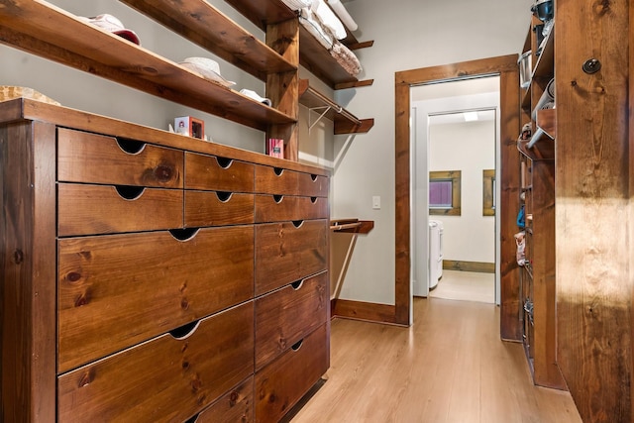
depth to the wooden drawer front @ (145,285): 4.8 ft.
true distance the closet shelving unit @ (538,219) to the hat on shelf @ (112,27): 8.0 ft.
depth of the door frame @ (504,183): 11.2 ft.
